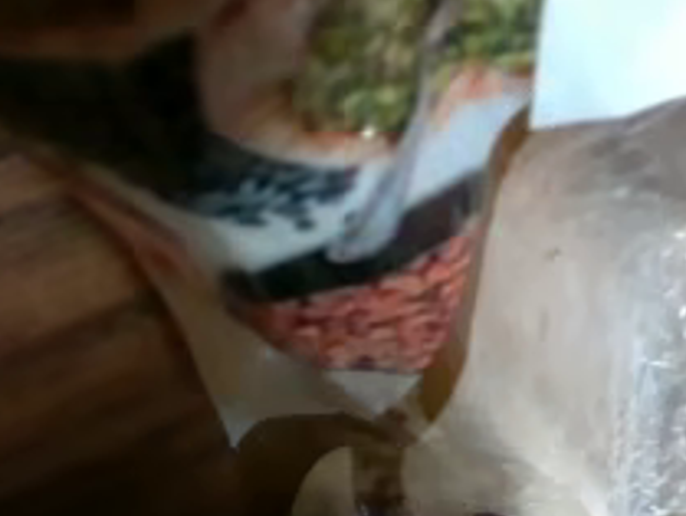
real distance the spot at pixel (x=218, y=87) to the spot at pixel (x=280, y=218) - 0.4 in
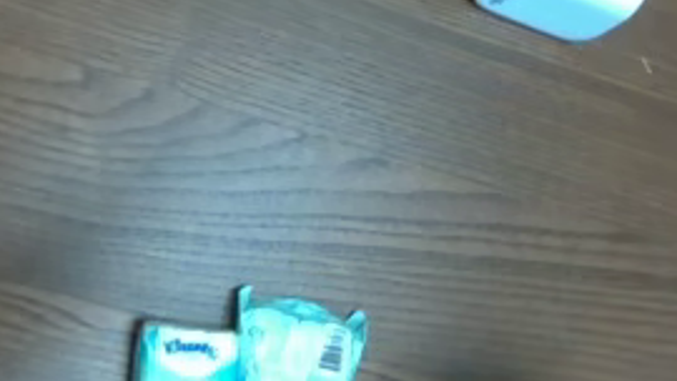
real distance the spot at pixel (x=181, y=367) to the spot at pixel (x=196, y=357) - 0.4 in
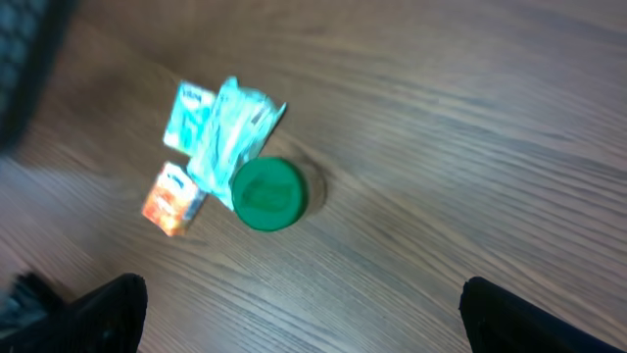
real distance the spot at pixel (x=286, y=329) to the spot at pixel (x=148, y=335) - 7.8 in
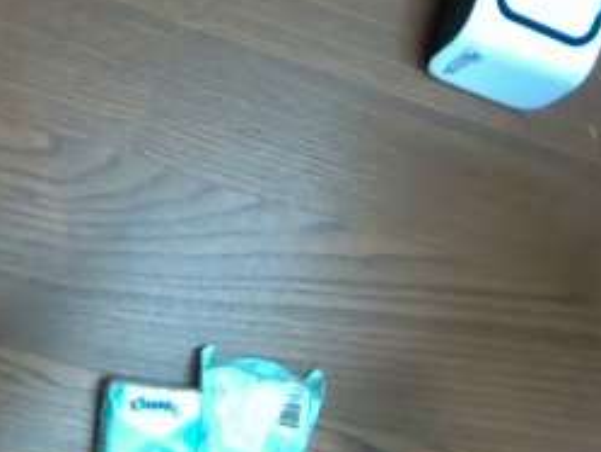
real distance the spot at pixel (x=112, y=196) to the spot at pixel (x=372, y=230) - 6.5 in
